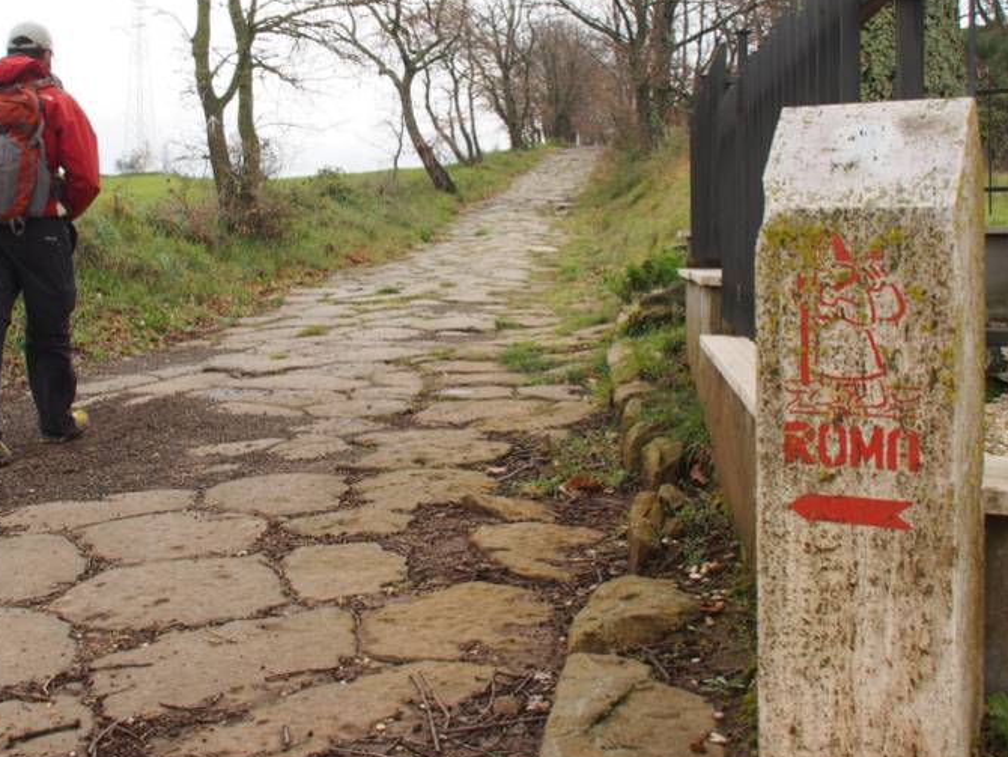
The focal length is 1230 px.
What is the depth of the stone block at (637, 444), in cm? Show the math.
Edges: (645, 421), (626, 472)
True size ~ 20.0 cm
Size in pixels = sqrt((645 - 626)**2 + (472 - 421)**2) = 54 px
Distance from the camera = focal length * true size / size in pixels = 1230 * 20.0 / 54 = 455.6 cm
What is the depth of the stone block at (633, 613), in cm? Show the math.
Edges: (575, 614), (696, 613)
True size ~ 28.4 cm
Size in pixels = sqrt((696 - 575)**2 + (614 - 613)**2) = 121 px
Distance from the camera = focal length * true size / size in pixels = 1230 * 28.4 / 121 = 288.7 cm
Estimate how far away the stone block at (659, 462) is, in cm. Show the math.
Edges: (660, 436), (660, 486)
True size ~ 16.7 cm
Size in pixels = 486 - 436 = 50 px
Distance from the camera = focal length * true size / size in pixels = 1230 * 16.7 / 50 = 410.8 cm
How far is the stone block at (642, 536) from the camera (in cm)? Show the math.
Edges: (644, 490), (638, 572)
True size ~ 23.1 cm
Size in pixels = sqrt((644 - 638)**2 + (572 - 490)**2) = 82 px
Distance from the camera = focal length * true size / size in pixels = 1230 * 23.1 / 82 = 346.5 cm
